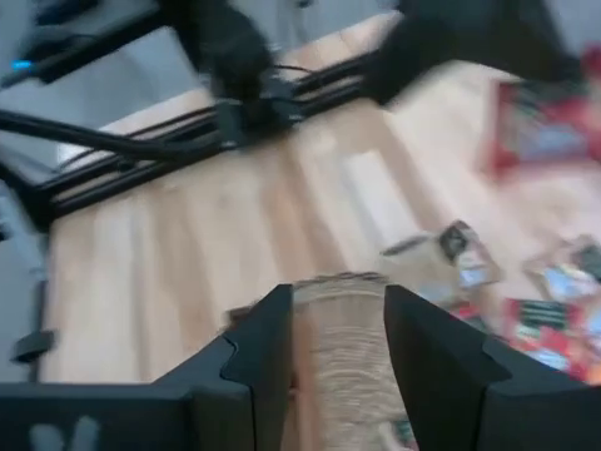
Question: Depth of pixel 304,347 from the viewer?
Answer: 43.6 cm

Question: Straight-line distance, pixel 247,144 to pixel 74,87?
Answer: 234.9 cm

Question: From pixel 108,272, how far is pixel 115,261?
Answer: 1.8 cm

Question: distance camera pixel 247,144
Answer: 61.4 cm

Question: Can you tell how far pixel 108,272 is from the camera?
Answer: 56.0 cm

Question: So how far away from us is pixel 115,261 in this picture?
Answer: 56.8 cm

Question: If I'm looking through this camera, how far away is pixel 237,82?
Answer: 55.5 cm

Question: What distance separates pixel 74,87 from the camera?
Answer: 244.4 cm

